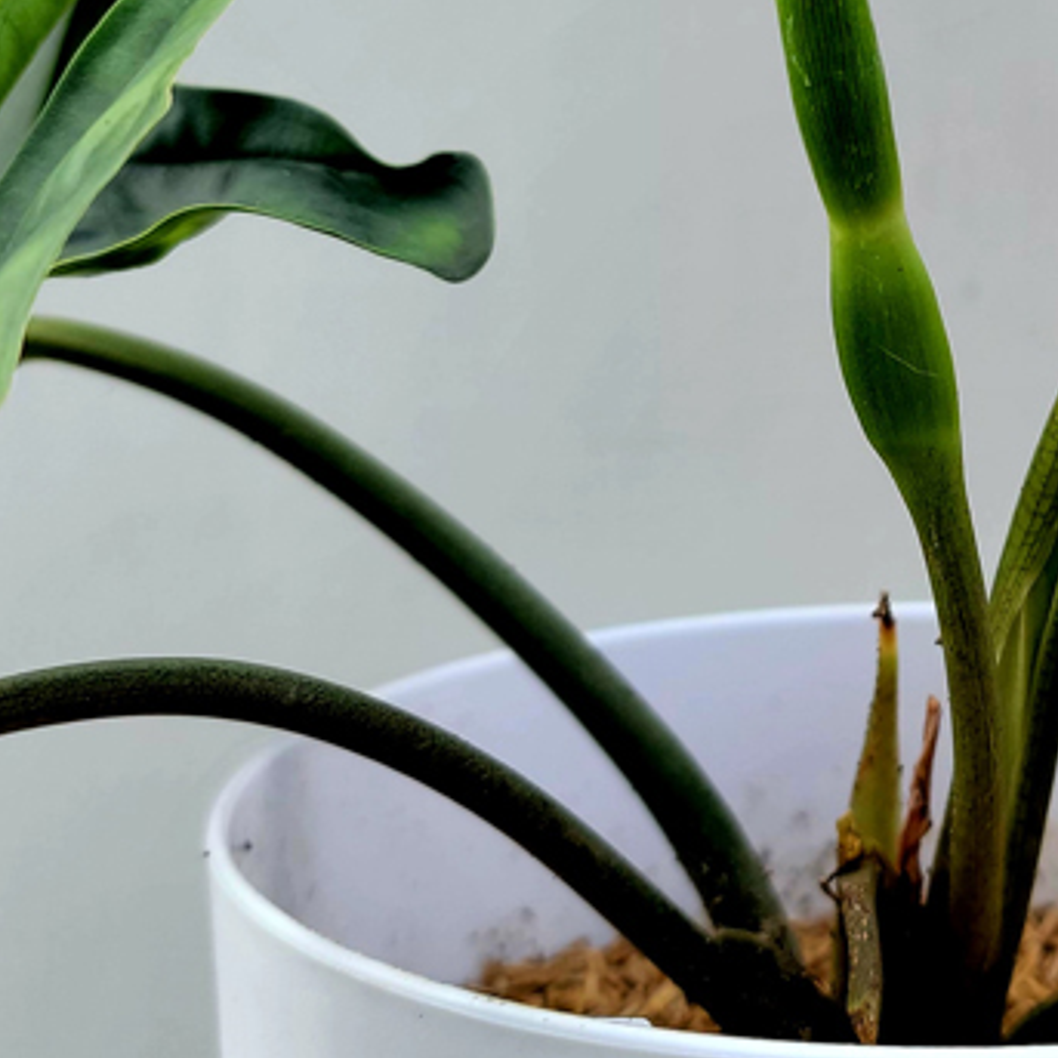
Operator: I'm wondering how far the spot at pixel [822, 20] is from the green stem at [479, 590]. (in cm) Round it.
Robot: about 9 centimeters
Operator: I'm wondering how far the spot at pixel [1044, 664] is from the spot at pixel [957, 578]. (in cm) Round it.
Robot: about 3 centimeters
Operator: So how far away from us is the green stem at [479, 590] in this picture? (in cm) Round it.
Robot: about 31 centimeters
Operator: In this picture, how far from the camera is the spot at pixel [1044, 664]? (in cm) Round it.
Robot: about 30 centimeters
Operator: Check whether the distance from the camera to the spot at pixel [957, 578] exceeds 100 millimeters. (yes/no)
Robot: yes
